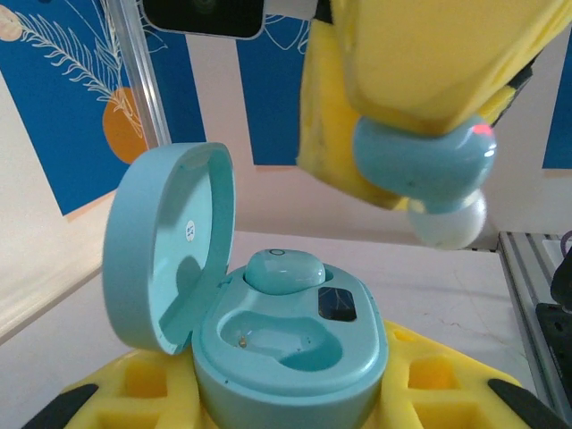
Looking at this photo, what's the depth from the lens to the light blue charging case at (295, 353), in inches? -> Close to 2.7 in.
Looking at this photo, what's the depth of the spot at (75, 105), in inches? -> Close to 25.2 in.
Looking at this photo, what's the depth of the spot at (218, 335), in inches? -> Close to 2.6 in.
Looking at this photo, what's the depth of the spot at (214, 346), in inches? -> Close to 2.5 in.
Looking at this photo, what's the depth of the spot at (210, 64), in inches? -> Close to 28.2 in.
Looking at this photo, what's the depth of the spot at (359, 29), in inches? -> Close to 1.9 in.
